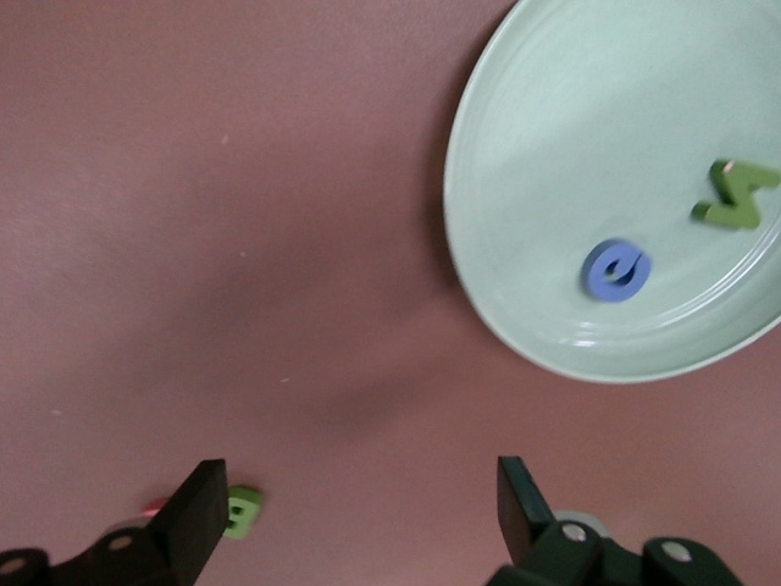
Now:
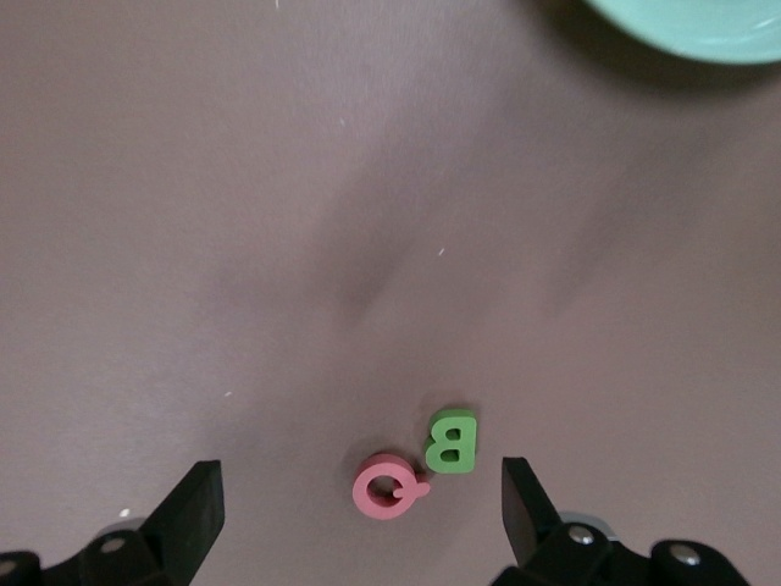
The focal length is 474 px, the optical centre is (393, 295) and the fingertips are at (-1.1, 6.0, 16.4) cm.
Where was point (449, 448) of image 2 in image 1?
[230, 518]
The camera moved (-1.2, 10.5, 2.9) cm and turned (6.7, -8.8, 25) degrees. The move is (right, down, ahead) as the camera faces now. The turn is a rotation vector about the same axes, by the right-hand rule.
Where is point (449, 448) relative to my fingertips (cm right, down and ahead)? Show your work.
Match in image 1: (230, 518)
Lens distortion: small
Without the rotation = (230, 518) rotated by (-6.7, 8.8, -25) degrees = (422, 618)
Parallax in y = 618 - 448 = 170 px
Pixels from centre = 618 - 295 = 323 px
Depth = (focal length * move down - pixels from centre * move ahead) / parallax = (474 * 10.5 - 323 * 2.9) / 170 = (4977 - 936.7) / 170 = 4040.3 / 170 = 23.8 cm
Right of the camera = (x - centre x) * depth / focal length = (449 - 393) * 23.8 / 474 = 2.8 cm
Down from the camera = (y - centre y) * depth / focal length = (448 - 295) * 23.8 / 474 = 7.7 cm
Offset = (right, down, depth) - fingertips = (2.8, 7.7, 23.8) - (-1.1, 6.0, 16.4) = (3.9, 1.7, 7.4) cm
Would the fingertips close on that exact spot? no
